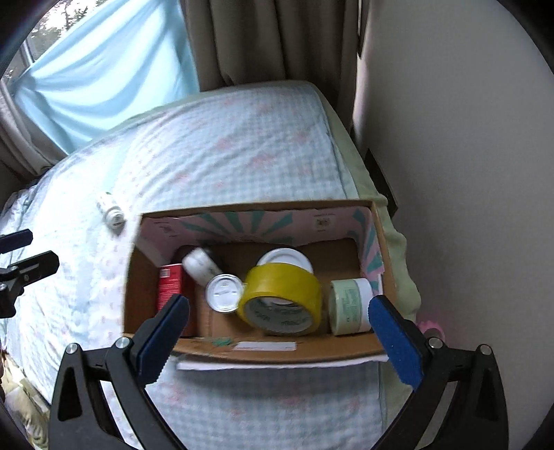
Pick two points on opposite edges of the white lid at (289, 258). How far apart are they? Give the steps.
True span ≈ 5.7 cm
Endpoints: (264, 255), (309, 262)
Span in the image = sqrt((309 - 264)^2 + (262 - 255)^2) = 46 px
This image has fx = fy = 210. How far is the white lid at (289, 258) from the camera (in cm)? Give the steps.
Depth = focal length * true span / span in the image = 210 * 5.7 / 46 = 26.0 cm
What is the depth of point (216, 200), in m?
0.377
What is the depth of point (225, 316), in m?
0.289
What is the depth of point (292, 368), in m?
0.249
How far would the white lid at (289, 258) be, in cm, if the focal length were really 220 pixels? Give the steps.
Depth = focal length * true span / span in the image = 220 * 5.7 / 46 = 27.3 cm
